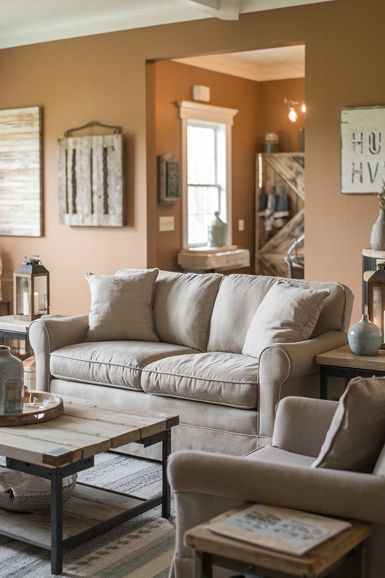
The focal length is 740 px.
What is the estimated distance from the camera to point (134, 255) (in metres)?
6.57

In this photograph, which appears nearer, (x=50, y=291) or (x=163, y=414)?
(x=163, y=414)

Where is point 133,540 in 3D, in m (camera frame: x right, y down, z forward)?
(-0.24, 1.01, 2.99)

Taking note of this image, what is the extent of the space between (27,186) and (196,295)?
3.37 m

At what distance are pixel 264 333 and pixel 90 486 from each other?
1.15 meters

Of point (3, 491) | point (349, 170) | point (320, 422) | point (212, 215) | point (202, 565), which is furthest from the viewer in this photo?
point (212, 215)

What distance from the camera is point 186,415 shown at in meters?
3.73

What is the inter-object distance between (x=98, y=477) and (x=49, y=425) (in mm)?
722

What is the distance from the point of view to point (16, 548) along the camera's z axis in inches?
114

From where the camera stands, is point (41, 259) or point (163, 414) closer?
point (163, 414)

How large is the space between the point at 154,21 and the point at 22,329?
9.75ft

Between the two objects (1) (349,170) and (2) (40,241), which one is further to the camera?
(2) (40,241)

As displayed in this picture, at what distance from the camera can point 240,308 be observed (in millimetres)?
4210

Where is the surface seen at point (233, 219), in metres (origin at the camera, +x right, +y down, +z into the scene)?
(0.46, -0.79, 8.41)

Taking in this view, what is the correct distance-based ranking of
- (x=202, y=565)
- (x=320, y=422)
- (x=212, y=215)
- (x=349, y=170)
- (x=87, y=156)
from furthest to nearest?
(x=212, y=215) > (x=87, y=156) > (x=349, y=170) > (x=320, y=422) > (x=202, y=565)

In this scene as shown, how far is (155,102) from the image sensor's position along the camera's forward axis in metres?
6.91

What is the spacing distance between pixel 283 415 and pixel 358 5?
3686 mm

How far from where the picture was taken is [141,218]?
6.51 metres

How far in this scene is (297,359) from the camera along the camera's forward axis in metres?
3.42

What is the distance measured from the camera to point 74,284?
23.0ft

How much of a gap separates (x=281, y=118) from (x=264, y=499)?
706cm

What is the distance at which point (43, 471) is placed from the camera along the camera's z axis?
8.95ft

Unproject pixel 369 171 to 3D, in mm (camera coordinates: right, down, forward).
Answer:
(1279, -850, 5359)
